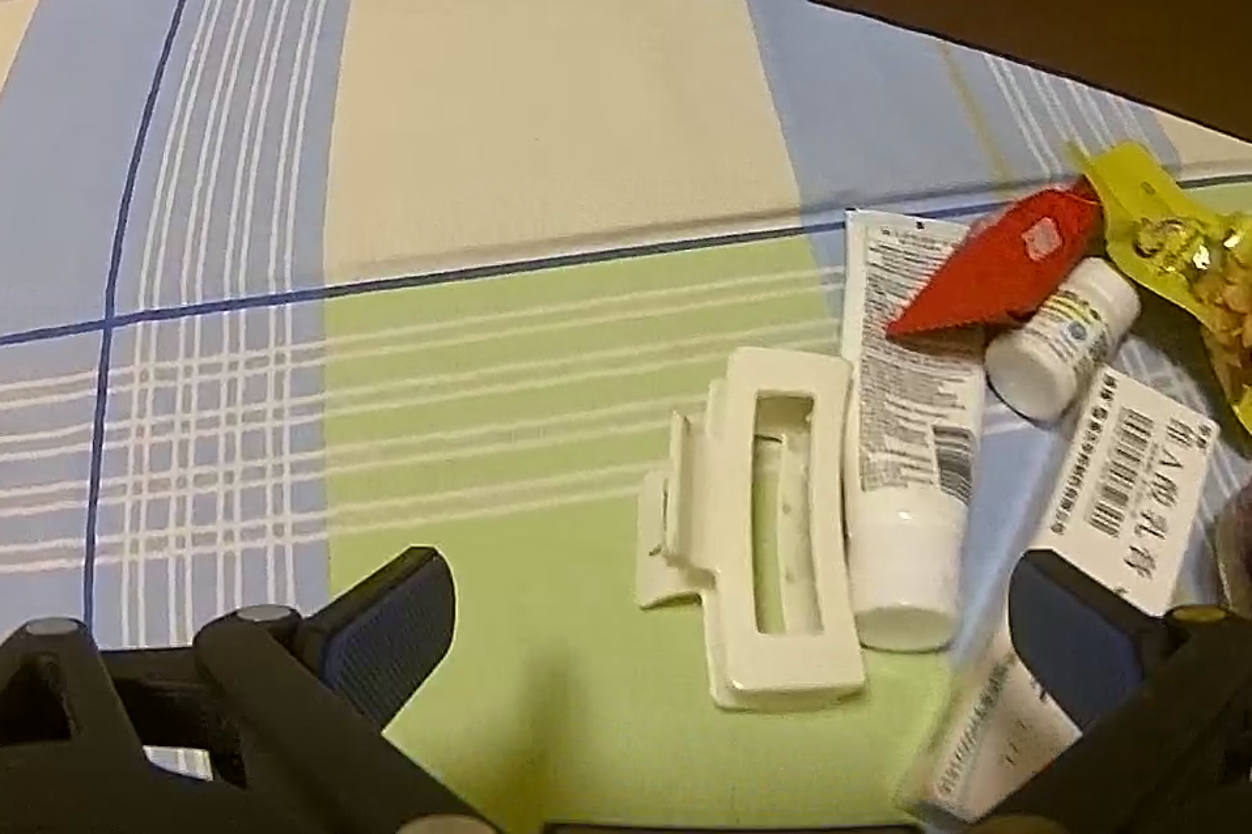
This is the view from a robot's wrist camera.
Query: Against the white tube at pixel (909, 438), is the red packet at pixel (1001, 268) down or up in the picture?
Result: Up.
Query: Tell me if the barcode at pixel (1117, 469) is up or down from the red packet at pixel (1001, 268) in this photo.
Result: Down.
Query: Is the white hair clip at pixel (772, 530) to the right of the barcode at pixel (1117, 469) or to the left of it, in the image?
Result: Left.
Query: To get to the white hair clip at pixel (772, 530), does the little white bottle at pixel (1066, 333) need to travel up or down in the frame?
Result: Down.
Query: Is the width of the red packet at pixel (1001, 268) over 0.01 m? Return a boolean.
Result: True
